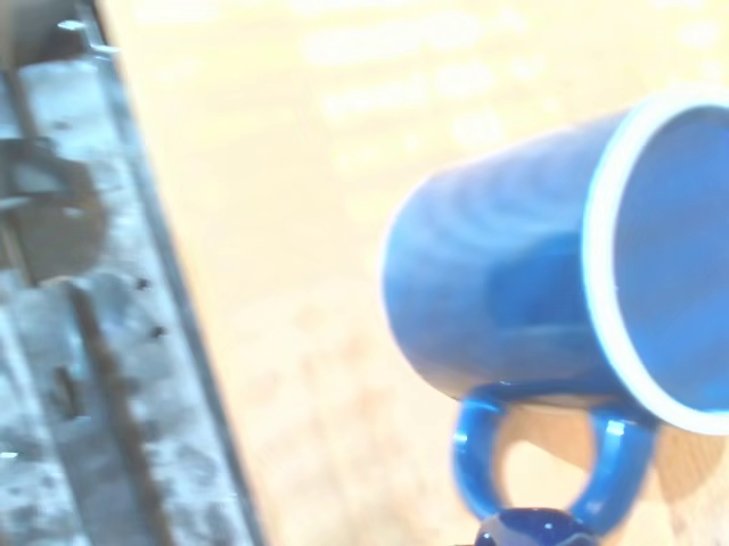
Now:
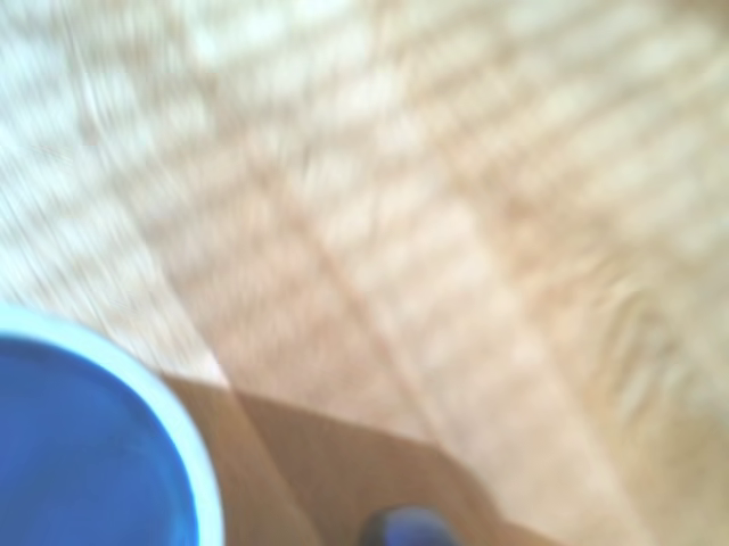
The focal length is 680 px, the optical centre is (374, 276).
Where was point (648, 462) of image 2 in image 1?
out of view
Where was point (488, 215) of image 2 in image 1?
out of view
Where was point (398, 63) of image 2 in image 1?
out of view
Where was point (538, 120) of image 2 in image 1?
out of view
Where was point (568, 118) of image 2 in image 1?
out of view
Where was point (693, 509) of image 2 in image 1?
out of view
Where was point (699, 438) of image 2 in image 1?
out of view
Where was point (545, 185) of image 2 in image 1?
out of view
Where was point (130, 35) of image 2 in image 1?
out of view
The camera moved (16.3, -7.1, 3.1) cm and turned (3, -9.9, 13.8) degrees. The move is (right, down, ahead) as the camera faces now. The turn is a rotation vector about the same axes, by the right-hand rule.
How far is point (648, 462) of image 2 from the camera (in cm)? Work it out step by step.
Match in image 1: out of view, so can't triangulate
Depth ≈ 27.2 cm
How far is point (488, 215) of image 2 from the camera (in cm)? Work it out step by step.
Match in image 1: out of view, so can't triangulate
Depth ≈ 27.0 cm
